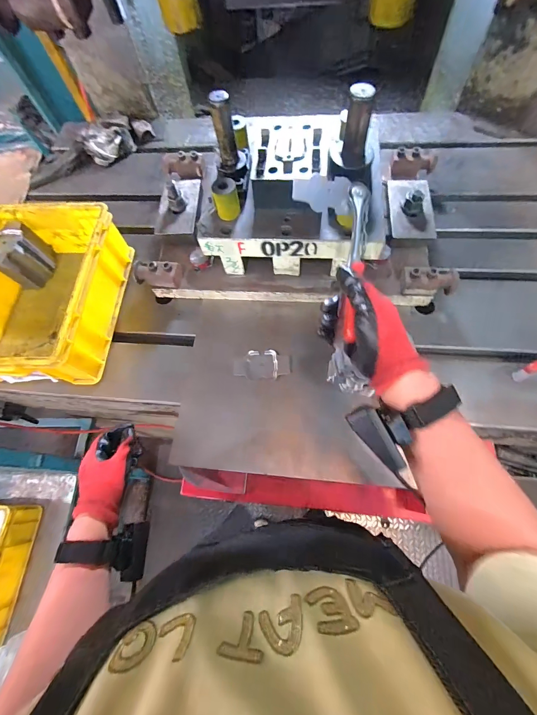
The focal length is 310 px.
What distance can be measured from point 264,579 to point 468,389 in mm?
490

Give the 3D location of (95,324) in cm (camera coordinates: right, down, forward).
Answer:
(-33.9, -6.5, 61.2)

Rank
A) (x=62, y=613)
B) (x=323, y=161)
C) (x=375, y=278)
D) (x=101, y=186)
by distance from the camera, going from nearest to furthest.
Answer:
(x=62, y=613), (x=323, y=161), (x=375, y=278), (x=101, y=186)

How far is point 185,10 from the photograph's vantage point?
1.086 feet

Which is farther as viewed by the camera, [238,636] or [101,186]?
[101,186]

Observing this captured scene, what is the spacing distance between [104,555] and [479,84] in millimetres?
1379

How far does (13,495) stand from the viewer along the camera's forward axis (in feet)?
3.453

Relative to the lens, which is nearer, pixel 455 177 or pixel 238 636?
pixel 238 636

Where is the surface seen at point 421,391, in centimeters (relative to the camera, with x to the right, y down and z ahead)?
(15.4, 3.4, 31.2)

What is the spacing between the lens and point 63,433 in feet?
3.425

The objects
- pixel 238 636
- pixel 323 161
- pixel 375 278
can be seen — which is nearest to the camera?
pixel 238 636

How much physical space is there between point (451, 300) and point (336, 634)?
0.597 metres

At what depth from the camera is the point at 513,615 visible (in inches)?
8.93

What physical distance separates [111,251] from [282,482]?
0.587 meters

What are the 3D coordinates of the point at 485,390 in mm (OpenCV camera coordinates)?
(388, 59, 556)

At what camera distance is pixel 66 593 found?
1.289ft

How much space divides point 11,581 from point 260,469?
1.021 meters

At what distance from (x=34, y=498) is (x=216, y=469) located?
88.8cm

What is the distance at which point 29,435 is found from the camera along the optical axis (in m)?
0.989

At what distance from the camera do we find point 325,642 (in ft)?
0.625

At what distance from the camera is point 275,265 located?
60.4 centimetres

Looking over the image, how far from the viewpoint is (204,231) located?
0.566 meters
